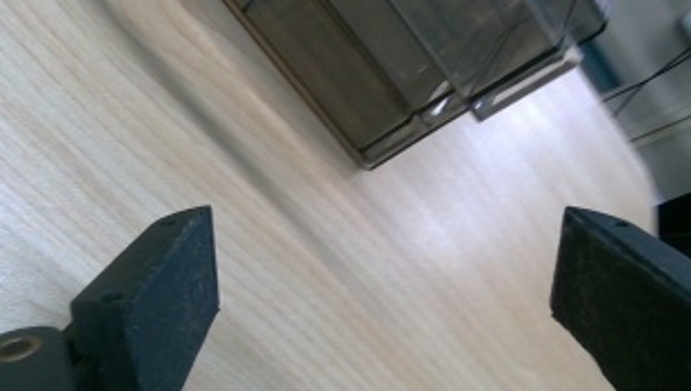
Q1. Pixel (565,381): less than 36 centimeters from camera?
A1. Yes

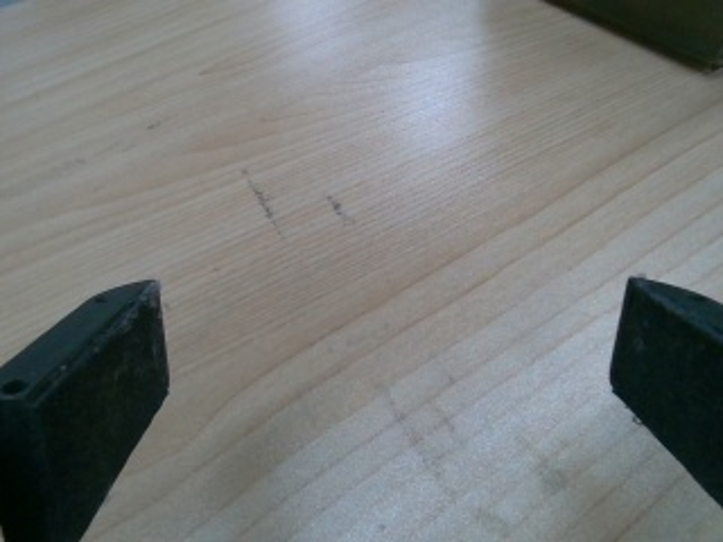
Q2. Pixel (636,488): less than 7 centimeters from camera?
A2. No

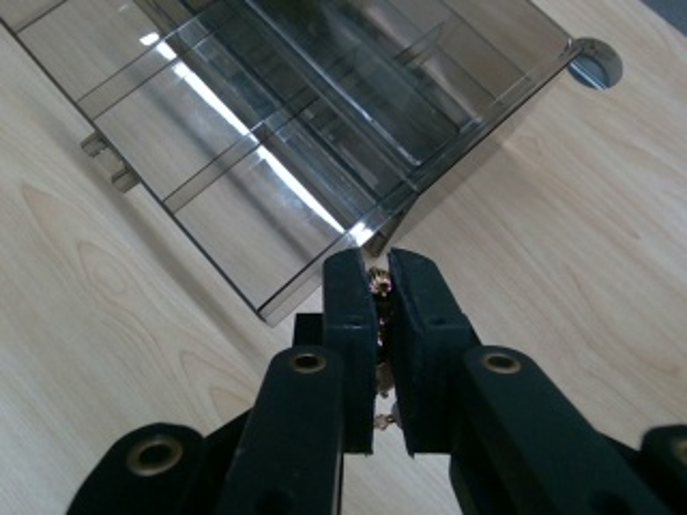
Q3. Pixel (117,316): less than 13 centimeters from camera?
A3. No

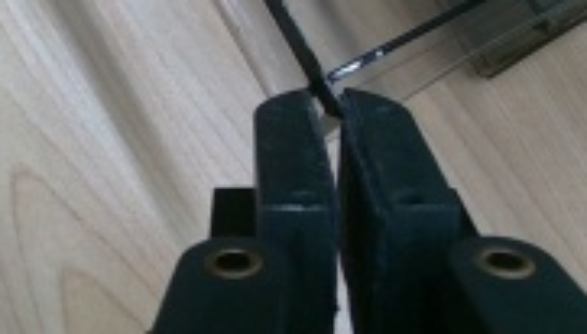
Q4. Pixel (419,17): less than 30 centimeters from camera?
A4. Yes

